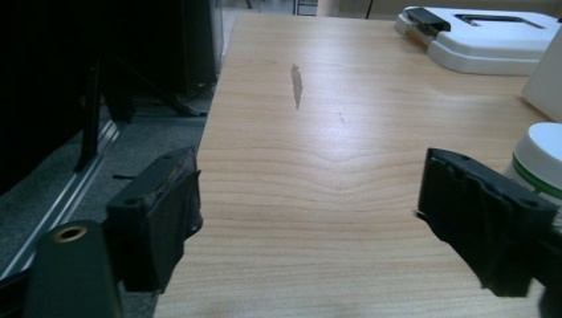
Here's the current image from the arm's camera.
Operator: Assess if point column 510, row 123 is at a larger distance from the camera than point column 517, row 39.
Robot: no
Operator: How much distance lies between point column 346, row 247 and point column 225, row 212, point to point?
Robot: 6.3 centimetres
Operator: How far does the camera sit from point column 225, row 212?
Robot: 14.9 centimetres
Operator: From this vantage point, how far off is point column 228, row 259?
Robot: 12.9 centimetres
